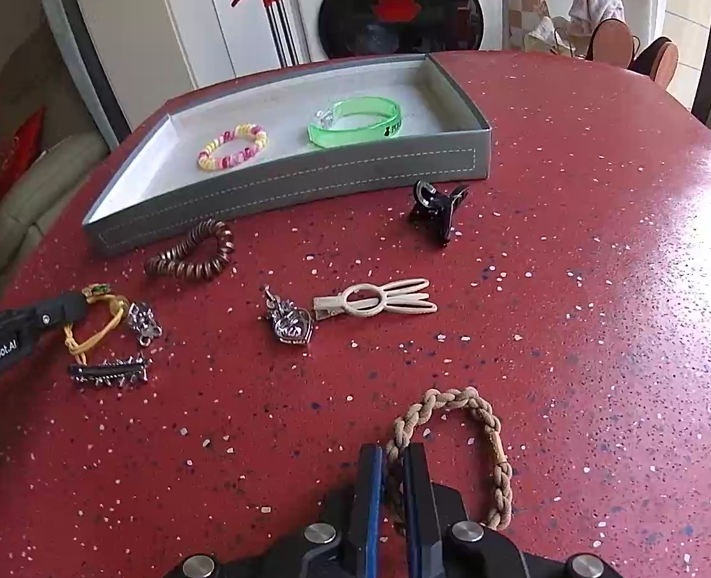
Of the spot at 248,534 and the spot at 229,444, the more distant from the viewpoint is the spot at 229,444.
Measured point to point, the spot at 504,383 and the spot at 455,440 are 3.1 cm apart.
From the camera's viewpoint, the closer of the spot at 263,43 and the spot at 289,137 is the spot at 289,137.
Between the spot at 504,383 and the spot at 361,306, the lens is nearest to the spot at 504,383.
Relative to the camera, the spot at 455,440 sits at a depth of 13.4 cm.
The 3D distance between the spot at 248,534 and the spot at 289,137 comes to 29.6 cm.
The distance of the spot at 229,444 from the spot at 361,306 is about 8.4 cm.
